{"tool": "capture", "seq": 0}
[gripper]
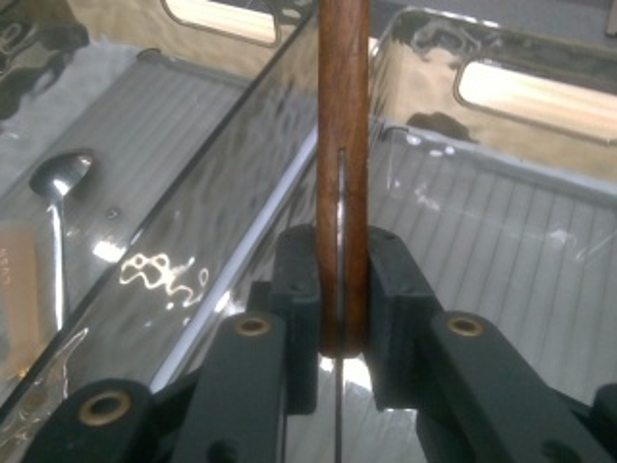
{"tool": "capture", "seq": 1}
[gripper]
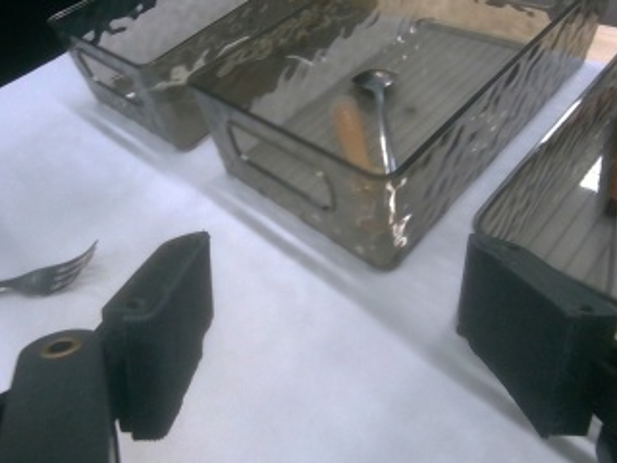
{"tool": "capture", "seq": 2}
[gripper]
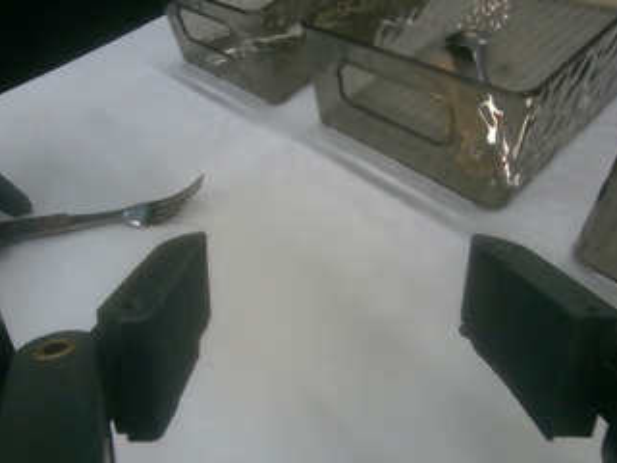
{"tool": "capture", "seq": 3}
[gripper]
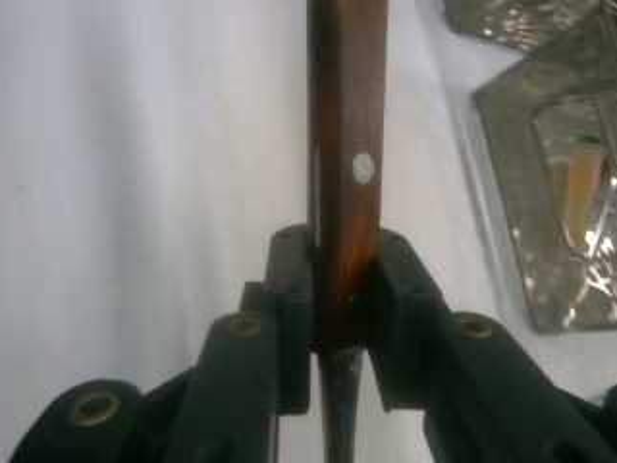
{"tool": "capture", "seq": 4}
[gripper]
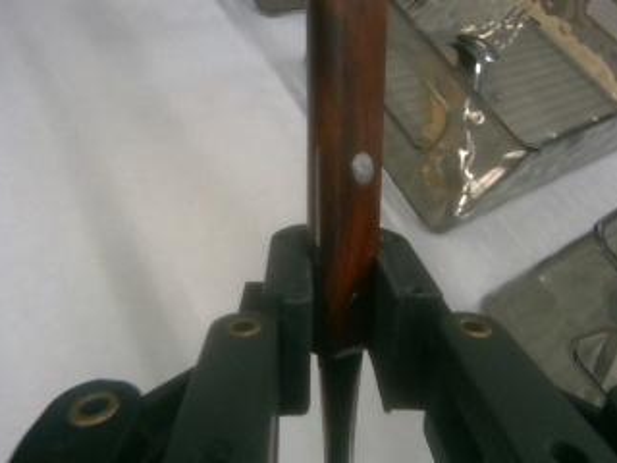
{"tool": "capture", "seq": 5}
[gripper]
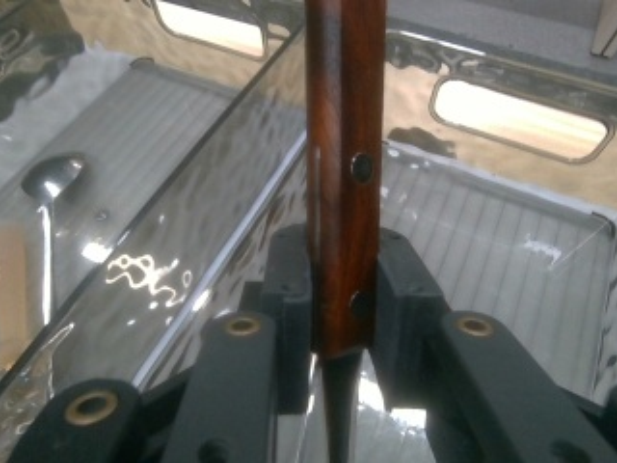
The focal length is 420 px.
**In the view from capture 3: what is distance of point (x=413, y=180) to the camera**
About 21.3 centimetres

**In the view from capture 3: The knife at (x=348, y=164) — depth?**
About 7.7 centimetres

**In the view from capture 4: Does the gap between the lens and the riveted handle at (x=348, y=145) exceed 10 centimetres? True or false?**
False

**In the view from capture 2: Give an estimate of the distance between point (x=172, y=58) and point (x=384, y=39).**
About 22.7 centimetres

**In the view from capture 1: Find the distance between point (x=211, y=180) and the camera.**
About 30.7 centimetres

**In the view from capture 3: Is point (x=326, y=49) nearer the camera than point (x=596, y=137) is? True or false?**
True

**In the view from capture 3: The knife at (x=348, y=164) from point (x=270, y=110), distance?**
About 11.0 centimetres

